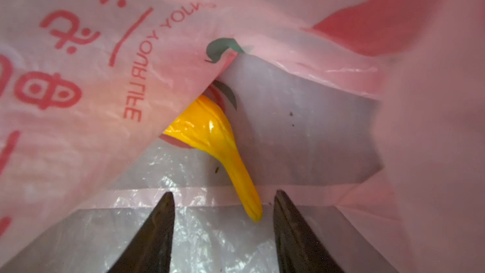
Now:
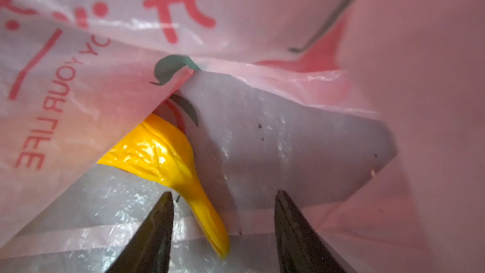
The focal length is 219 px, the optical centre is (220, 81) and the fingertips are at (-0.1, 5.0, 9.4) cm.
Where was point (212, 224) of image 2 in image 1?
[249, 191]
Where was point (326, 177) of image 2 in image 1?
[346, 161]
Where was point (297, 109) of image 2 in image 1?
[325, 102]
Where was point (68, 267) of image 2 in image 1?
[117, 221]
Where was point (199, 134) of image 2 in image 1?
[237, 116]
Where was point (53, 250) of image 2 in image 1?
[104, 206]
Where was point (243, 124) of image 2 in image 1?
[276, 111]
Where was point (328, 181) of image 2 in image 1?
[348, 164]
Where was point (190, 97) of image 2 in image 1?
[230, 83]
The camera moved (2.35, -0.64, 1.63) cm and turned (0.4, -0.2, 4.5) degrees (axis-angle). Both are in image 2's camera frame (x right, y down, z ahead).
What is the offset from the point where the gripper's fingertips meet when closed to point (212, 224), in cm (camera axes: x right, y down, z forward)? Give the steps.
Same point in image 1: (249, 191)
Lens distortion: small
With the camera's turn undone = (249, 191) rotated by (-0.4, 0.2, -4.5) degrees = (259, 190)
Shift in x = 259 - 212 = 47 px
Pixels from centre = 259 - 220 = 39 px
Depth = (focal length * move right - pixels from centre * move ahead) / shift = (219 * 2.35 - 39 * 1.63) / 47 = (514.65 - 63.57) / 47 = 451.08 / 47 = 9.6 cm
Right of the camera ≈ -0.4 cm
Down from the camera ≈ 5.8 cm
Offset = (right, down, depth) - fingertips = (-0.4, 5.8, 9.6) - (-0.1, 5.0, 9.4) = (-0.3, 0.8, 0.2) cm
Between the fingers? yes
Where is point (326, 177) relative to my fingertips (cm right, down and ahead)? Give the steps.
Same point in image 1: (346, 161)
Lens distortion: small
With the camera's turn undone = (346, 161) rotated by (-0.4, 0.2, -4.5) degrees = (353, 153)
Shift in x = 353 - 326 = 27 px
Pixels from centre = 353 - 220 = 133 px
Depth = (focal length * move right - pixels from centre * move ahead) / shift = (219 * 2.35 - 133 * 1.63) / 27 = (514.65 - 216.79) / 27 = 297.86 / 27 = 11.0 cm
Right of the camera ≈ 5.3 cm
Down from the camera ≈ 4.5 cm
Offset = (right, down, depth) - fingertips = (5.3, 4.5, 11.0) - (-0.1, 5.0, 9.4) = (5.4, -0.5, 1.6) cm
Between the fingers? no
